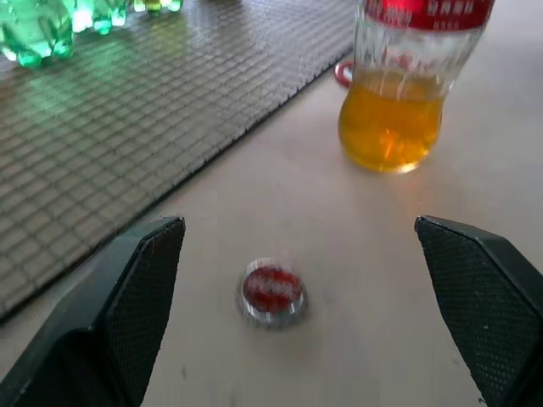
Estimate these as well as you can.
Question: gripper aperture needed for the metal cap at (x=272, y=297)?
Answer: approximately 1.1 inches

